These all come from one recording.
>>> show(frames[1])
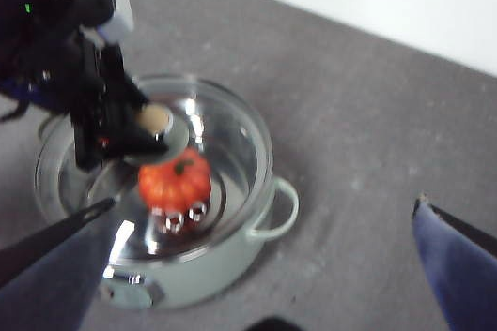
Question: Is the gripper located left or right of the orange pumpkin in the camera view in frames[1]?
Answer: Right.

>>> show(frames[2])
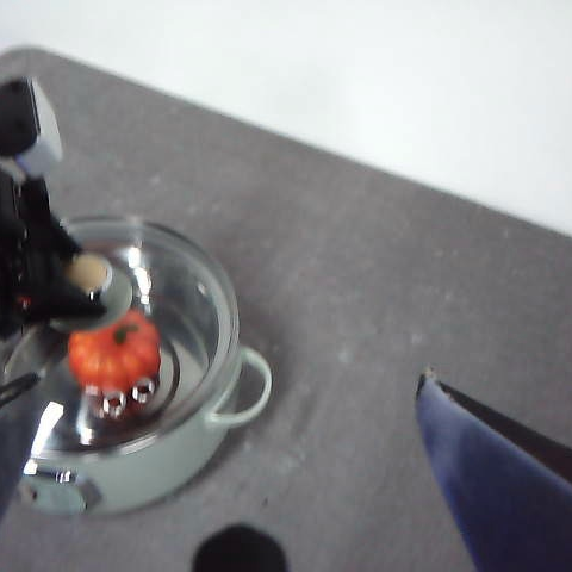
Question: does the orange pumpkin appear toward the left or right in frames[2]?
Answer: Left.

